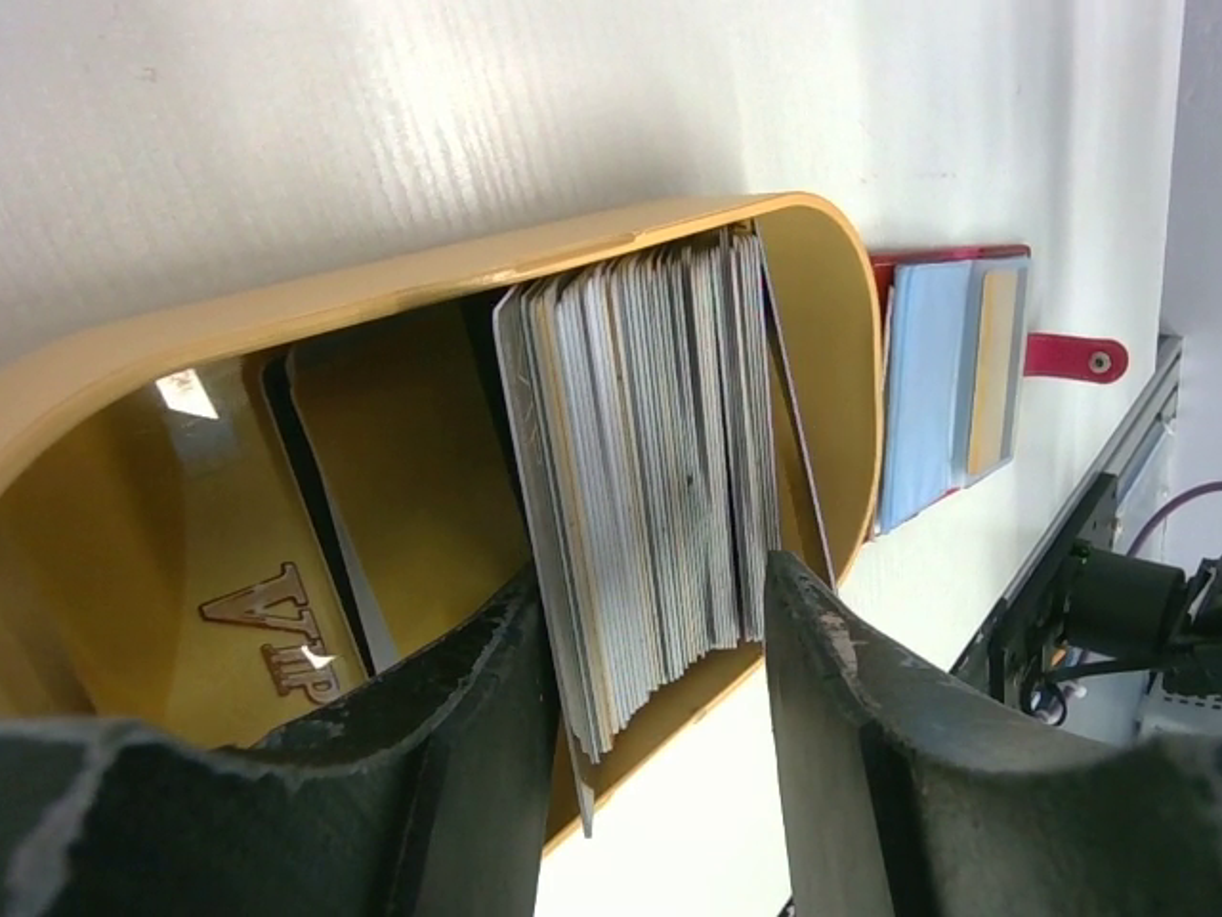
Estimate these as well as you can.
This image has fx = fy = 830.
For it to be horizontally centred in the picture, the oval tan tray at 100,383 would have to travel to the right.
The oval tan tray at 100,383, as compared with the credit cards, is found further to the left in the image.
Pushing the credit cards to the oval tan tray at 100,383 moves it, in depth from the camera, closer
